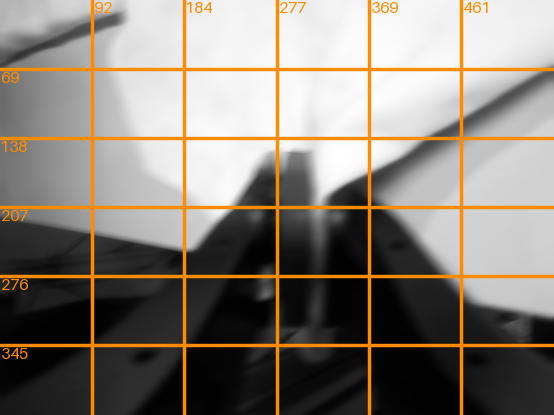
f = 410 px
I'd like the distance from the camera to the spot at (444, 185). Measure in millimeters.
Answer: 115
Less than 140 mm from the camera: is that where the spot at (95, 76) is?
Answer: nope
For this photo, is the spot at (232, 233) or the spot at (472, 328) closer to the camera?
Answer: spot at (472, 328)
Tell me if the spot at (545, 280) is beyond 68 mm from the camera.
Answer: yep
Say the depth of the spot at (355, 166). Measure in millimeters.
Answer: 102
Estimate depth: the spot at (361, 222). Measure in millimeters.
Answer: 91
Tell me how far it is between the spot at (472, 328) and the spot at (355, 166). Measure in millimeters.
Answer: 52
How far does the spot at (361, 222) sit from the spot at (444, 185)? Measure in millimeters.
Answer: 39
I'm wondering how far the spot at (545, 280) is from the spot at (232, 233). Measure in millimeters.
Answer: 78
